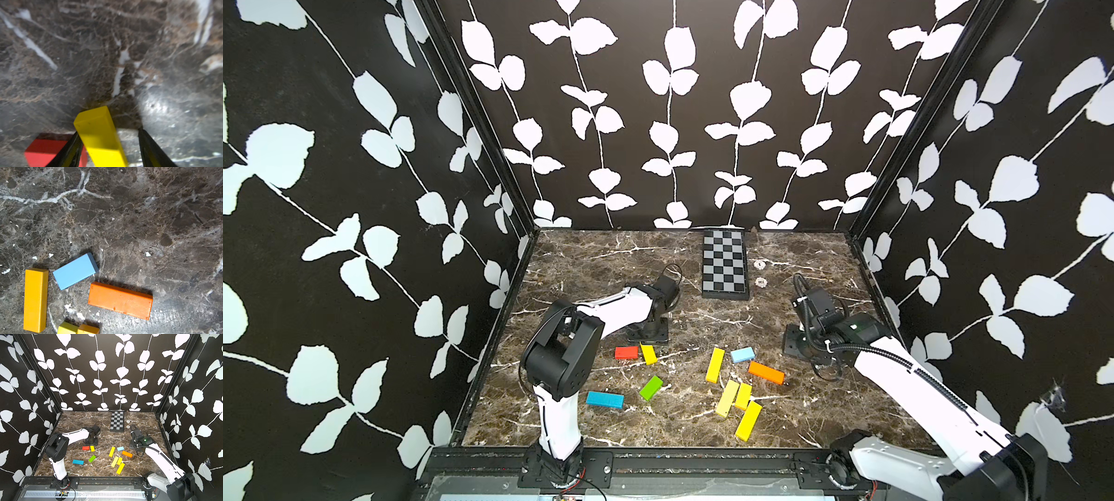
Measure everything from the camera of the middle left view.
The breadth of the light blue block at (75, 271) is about 2.8 cm.
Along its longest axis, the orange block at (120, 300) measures 8.7 cm.
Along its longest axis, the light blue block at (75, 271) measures 6.3 cm.
